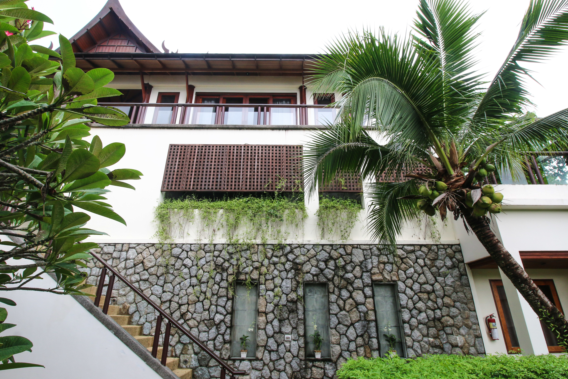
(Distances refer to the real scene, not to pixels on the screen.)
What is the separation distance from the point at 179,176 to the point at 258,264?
272 cm

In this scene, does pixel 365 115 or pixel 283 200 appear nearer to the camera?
pixel 365 115

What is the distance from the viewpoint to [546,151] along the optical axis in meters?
5.37

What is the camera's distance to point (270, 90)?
9.33m

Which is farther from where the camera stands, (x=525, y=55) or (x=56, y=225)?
(x=525, y=55)

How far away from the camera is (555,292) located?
6.39 m

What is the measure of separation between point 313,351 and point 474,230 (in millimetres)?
3625

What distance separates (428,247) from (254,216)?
12.2 feet

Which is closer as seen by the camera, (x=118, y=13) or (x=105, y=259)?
(x=105, y=259)

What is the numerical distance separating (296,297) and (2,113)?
5.15 metres

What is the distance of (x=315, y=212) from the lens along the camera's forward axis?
6.46 metres

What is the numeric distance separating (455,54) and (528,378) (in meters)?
4.10

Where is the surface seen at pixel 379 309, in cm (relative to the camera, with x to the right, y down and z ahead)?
(188, 235, 586)

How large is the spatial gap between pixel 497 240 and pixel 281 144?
4.79m

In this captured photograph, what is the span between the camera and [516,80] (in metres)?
3.73

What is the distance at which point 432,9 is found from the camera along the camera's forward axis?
12.9ft

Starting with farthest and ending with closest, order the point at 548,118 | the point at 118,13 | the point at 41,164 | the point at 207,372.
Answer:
the point at 118,13 > the point at 207,372 > the point at 548,118 > the point at 41,164

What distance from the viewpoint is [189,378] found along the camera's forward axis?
193 inches

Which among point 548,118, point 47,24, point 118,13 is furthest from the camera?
point 118,13

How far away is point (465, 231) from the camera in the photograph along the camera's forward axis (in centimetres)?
614

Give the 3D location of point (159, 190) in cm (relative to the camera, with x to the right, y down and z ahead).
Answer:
(-275, 3, 673)

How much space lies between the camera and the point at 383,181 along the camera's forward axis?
4812 mm

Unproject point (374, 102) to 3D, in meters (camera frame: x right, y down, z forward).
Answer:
(1.02, -0.98, 3.40)
